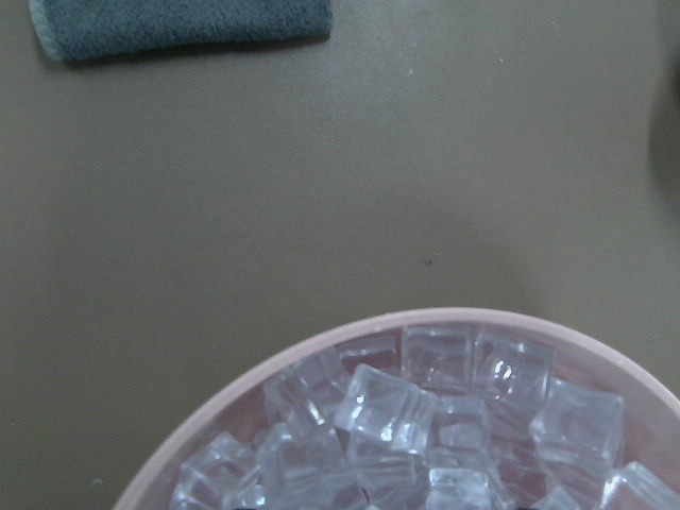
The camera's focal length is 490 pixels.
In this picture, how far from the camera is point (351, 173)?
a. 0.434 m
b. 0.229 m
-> b
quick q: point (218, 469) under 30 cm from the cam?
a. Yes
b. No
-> a
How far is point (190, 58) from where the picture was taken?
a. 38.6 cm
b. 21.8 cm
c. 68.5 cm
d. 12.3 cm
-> b
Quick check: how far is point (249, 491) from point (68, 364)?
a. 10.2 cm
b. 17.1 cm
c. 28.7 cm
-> a
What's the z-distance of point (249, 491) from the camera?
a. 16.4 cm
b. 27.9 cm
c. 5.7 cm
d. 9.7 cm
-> a
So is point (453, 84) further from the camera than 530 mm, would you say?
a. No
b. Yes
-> a
